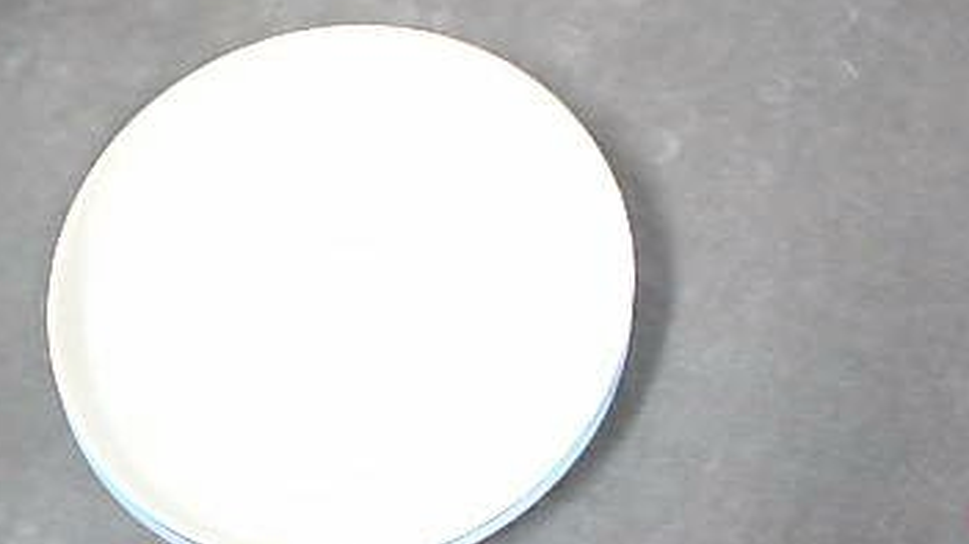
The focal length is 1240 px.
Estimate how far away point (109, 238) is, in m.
0.476
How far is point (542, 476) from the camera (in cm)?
39.4
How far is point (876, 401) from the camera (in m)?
0.407
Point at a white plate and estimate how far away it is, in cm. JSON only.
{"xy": [346, 277], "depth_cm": 46.0}
